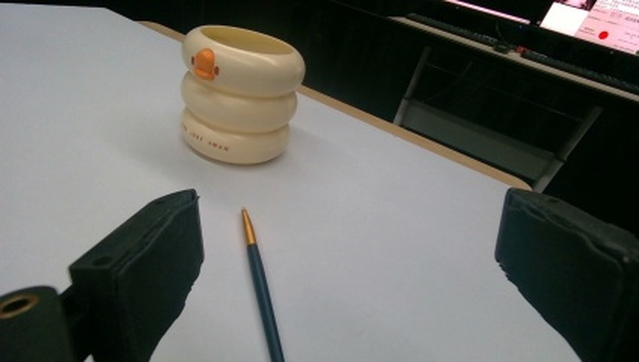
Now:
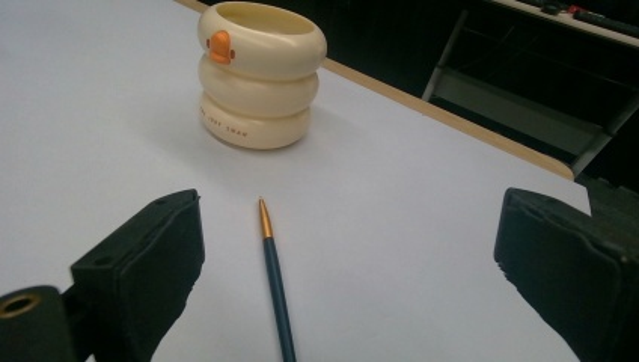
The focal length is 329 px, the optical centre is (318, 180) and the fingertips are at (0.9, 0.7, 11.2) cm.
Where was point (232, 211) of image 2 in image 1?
[215, 221]
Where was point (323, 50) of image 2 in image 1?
[302, 70]
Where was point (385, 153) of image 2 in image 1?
[361, 168]
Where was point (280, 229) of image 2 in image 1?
[263, 238]
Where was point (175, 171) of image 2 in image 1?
[156, 183]
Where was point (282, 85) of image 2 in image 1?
[263, 101]
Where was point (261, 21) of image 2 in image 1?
[242, 45]
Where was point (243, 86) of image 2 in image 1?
[225, 102]
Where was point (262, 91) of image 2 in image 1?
[244, 106]
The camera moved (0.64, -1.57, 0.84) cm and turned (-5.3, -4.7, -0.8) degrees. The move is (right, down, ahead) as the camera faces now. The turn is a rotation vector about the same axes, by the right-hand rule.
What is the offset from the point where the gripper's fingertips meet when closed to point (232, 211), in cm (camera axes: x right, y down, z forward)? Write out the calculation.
Same point in image 1: (215, 221)
Lens distortion: small
Corrected for the turn = (215, 221) rotated by (5.3, 4.7, 0.8) degrees = (244, 189)
Parallax in y = 189 - 211 = -22 px
Pixels from centre = 189 - 180 = 9 px
Depth = (focal length × move down - pixels from centre × move ahead) / parallax = (329 × (-1.57) - 9 × 0.84) / (-22) = (-516.53 - 7.56) / (-22) = -524.09 / (-22) = 23.8 cm
Right of the camera = (x - centre x) × depth / focal length = (232 - 318) × 23.8 / 329 = -6.2 cm
Down from the camera = (y - centre y) × depth / focal length = (211 - 180) × 23.8 / 329 = 2.2 cm
Offset = (right, down, depth) - fingertips = (-6.2, 2.2, 23.8) - (0.9, 0.7, 11.2) = (-7.1, 1.5, 12.6) cm
Between the fingers? no
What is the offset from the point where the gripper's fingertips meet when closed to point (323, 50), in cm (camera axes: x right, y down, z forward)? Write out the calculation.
Same point in image 1: (302, 70)
Lens distortion: small
Corrected for the turn = (302, 70) rotated by (5.3, 4.7, 0.8) degrees = (331, 35)
Parallax in y = 35 - 50 = -15 px
Pixels from centre = 35 - 180 = -145 px
Depth = (focal length × move down - pixels from centre × move ahead) / parallax = (329 × (-1.57) - (-145) × 0.84) / (-15) = (-516.53 - (-121.8)) / (-15) = -394.73 / (-15) = 26.3 cm
Right of the camera = (x - centre x) × depth / focal length = (323 - 318) × 26.3 / 329 = 0.4 cm
Down from the camera = (y - centre y) × depth / focal length = (50 - 180) × 26.3 / 329 = -10.4 cm
Offset = (right, down, depth) - fingertips = (0.4, -10.4, 26.3) - (0.9, 0.7, 11.2) = (-0.5, -11.1, 15.1) cm
Between the fingers? no
